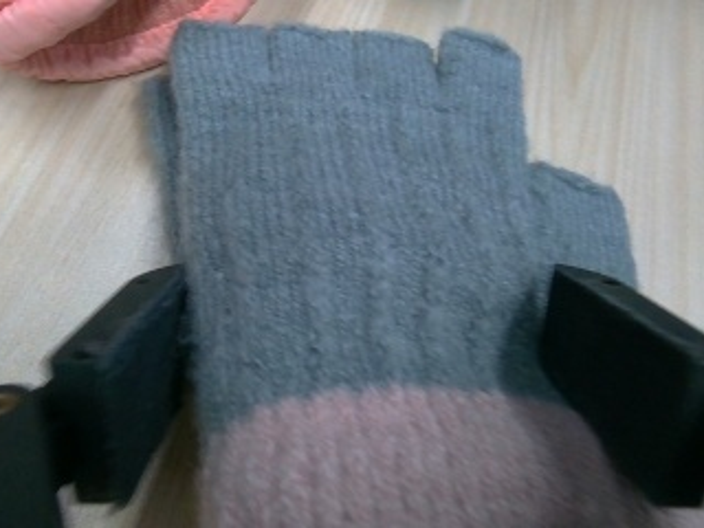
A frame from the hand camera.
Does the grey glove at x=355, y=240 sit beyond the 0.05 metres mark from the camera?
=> yes
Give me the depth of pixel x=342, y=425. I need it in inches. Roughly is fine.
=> That's 3 inches.
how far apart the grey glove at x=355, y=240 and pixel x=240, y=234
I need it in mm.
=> About 22 millimetres.
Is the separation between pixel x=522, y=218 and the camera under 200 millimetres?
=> yes
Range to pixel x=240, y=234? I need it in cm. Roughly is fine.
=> That's 9 centimetres.
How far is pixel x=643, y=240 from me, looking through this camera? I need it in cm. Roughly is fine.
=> Maybe 14 centimetres.
